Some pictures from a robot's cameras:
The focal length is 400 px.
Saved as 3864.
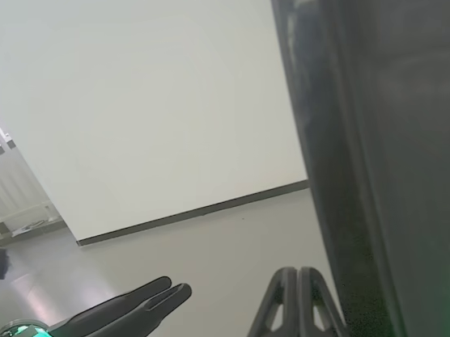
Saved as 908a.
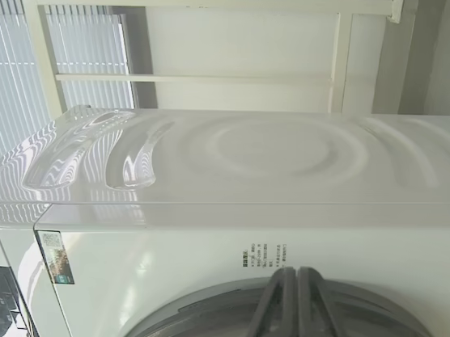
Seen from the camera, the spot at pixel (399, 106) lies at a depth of 3.7 feet.
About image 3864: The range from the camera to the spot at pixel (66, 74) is 7.2 feet.
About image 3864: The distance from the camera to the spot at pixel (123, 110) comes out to 7.0 feet.
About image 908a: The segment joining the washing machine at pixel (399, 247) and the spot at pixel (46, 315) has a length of 1.4 feet.
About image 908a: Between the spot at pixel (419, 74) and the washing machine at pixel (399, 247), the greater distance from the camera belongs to the spot at pixel (419, 74).
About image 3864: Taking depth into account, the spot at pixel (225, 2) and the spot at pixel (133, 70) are 1.8 feet apart.
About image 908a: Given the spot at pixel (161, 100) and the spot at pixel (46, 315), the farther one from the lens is the spot at pixel (161, 100).
